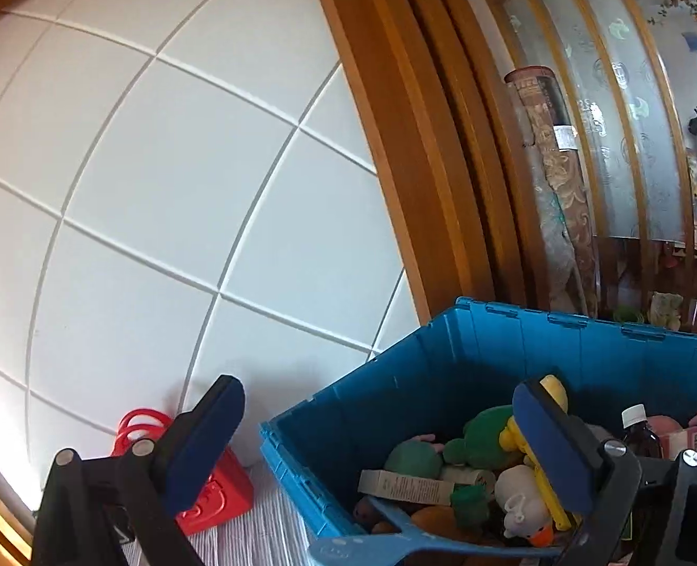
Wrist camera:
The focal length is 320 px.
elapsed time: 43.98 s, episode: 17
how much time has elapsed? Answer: 43.98 s have elapsed.
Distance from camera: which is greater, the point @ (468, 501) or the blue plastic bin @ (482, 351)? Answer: the blue plastic bin
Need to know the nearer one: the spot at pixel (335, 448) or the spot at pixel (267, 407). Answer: the spot at pixel (335, 448)
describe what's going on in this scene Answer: a gripper's dark fingers reach in from the bottom of the view, in front of a blue plastic bin filled with soft toys, a small box and a dark bottle with a white cap. a red item with handles sits to the left against a white wall with a diamond grid pattern. behind the bin there are wooden posts, a patterned roll and some panels with wooden strips.
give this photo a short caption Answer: blue bin of toys by a white wall
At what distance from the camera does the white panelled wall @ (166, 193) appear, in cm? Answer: 57.1 centimetres
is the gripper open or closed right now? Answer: it's open, with the two fingers spread wide apart.
